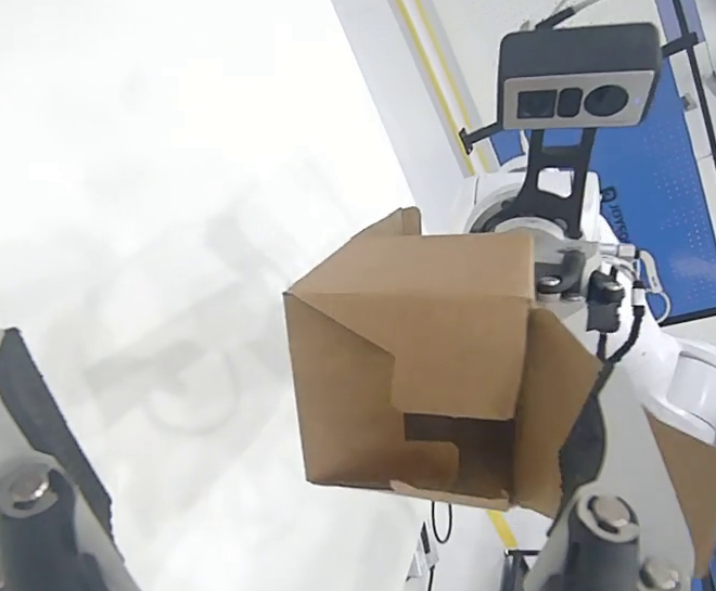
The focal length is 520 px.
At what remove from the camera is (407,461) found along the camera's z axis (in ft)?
0.63

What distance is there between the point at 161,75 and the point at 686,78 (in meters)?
3.01

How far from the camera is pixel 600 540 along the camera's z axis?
0.255 feet

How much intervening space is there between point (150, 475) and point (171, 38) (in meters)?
0.32

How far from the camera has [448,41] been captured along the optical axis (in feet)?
9.44

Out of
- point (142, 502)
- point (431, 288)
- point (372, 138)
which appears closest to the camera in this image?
point (431, 288)

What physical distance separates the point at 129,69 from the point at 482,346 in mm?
320

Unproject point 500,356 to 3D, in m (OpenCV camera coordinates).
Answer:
(0.044, 0.019, 0.161)

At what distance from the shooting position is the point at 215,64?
0.43 metres

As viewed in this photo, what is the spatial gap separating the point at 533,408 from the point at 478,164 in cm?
318.1

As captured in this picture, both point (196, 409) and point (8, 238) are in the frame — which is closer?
point (8, 238)

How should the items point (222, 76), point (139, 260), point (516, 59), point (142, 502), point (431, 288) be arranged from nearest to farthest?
1. point (431, 288)
2. point (516, 59)
3. point (142, 502)
4. point (139, 260)
5. point (222, 76)

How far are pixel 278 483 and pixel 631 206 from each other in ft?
10.04

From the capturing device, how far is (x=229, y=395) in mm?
358

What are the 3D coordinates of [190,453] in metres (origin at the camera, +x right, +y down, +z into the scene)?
(-0.106, 0.100, 0.315)

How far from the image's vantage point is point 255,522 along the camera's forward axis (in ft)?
1.14

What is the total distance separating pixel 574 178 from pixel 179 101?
0.28 meters

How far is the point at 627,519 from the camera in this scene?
81 mm

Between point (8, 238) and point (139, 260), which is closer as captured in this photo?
point (8, 238)

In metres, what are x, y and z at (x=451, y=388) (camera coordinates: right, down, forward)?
(0.030, 0.030, 0.169)

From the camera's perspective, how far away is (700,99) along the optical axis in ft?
8.79

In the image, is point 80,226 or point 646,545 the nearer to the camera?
point 646,545

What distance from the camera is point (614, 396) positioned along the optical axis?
11.1 centimetres
